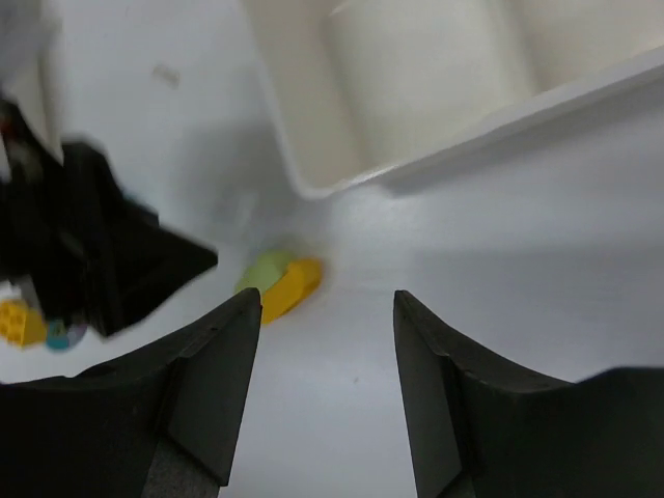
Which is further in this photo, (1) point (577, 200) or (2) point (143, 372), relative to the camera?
(1) point (577, 200)

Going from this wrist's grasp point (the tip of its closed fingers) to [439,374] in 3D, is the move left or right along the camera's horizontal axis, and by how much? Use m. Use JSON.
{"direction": "right", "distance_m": 0.025}

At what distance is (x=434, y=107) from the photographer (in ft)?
0.87

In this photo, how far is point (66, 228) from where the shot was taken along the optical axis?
190mm

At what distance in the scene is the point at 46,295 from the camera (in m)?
0.19

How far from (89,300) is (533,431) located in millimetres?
213

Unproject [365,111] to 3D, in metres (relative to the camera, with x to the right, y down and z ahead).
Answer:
(0.017, -0.093, 0.281)

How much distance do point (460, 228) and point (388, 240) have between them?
0.05 meters

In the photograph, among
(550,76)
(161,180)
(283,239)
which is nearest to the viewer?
(550,76)

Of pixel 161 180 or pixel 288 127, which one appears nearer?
pixel 288 127

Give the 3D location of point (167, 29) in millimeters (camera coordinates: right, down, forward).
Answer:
(-143, -178, 332)

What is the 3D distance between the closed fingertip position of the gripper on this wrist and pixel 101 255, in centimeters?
11.5

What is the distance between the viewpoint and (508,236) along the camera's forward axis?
10.19 inches

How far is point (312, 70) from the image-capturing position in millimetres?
262

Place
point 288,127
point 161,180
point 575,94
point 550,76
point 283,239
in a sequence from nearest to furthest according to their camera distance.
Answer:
point 575,94 → point 288,127 → point 550,76 → point 283,239 → point 161,180

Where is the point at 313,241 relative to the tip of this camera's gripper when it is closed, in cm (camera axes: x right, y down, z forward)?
(-1.5, -2.3, 15.7)

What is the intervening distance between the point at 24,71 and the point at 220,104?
0.21m

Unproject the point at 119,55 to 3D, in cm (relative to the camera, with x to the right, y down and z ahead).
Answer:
(-19.3, -16.6, 35.2)

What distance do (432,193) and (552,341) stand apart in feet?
0.40

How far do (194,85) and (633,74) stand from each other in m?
0.30

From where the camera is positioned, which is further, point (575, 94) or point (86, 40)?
point (86, 40)

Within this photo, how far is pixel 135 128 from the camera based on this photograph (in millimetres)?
354

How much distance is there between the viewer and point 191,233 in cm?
34.4

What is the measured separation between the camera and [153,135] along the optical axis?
0.35m

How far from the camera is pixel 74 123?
0.38 meters

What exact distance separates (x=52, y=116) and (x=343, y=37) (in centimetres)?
30.0

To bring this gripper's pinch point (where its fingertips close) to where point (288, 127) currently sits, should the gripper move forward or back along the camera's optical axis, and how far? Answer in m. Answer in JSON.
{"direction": "forward", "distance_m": 0.062}
